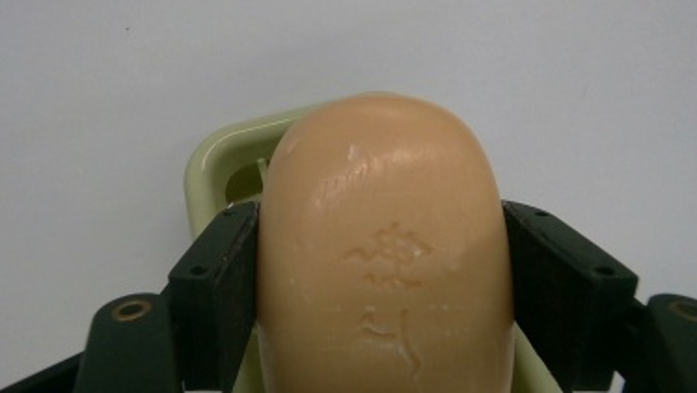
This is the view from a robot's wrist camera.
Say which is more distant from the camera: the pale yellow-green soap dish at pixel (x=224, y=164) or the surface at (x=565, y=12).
Of the pale yellow-green soap dish at pixel (x=224, y=164) and the surface at (x=565, y=12), the one farther from the camera is the surface at (x=565, y=12).
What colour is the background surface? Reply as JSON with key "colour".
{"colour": "light grey"}
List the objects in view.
Soap bar, soap dish, gripper jaws
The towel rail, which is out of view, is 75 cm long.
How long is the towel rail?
The towel rail is 75 cm long.
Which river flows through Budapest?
The Danube flows through Budapest.
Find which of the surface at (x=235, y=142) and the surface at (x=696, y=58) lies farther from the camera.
Of the surface at (x=235, y=142) and the surface at (x=696, y=58), the one farther from the camera is the surface at (x=696, y=58).
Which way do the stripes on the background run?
No stripes; it's plain.
